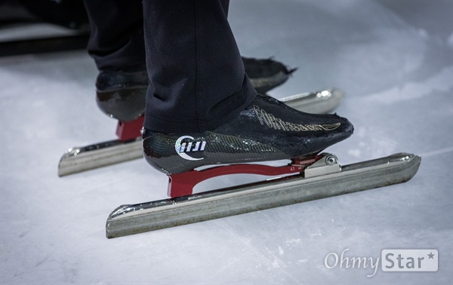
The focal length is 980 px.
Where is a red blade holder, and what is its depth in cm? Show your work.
Pixel: (201, 176)
Edges: (168, 183), (319, 157)
Apparent span = √((319 - 168)² + (183 - 157)²) = 153 px
Real span ≈ 20.1 cm
Distance = focal length · real span / apparent span = 980 · 20.1 / 153 = 128.7 cm
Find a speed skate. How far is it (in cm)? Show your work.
Pixel: (260, 194)
Edges: (108, 219), (420, 160)
Apparent span = √((420 - 108)² + (219 - 160)²) = 318 px
Real span ≈ 41.5 cm
Distance = focal length · real span / apparent span = 980 · 41.5 / 318 = 127.9 cm
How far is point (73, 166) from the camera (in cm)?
144.5
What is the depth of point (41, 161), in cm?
148.9
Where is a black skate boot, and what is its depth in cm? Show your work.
Pixel: (247, 139)
Edges: (144, 154), (349, 124)
Apparent span = √((349 - 144)² + (154 - 124)²) = 207 px
Real span ≈ 26.6 cm
Distance = focal length · real span / apparent span = 980 · 26.6 / 207 = 125.9 cm
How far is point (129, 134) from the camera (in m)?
1.485
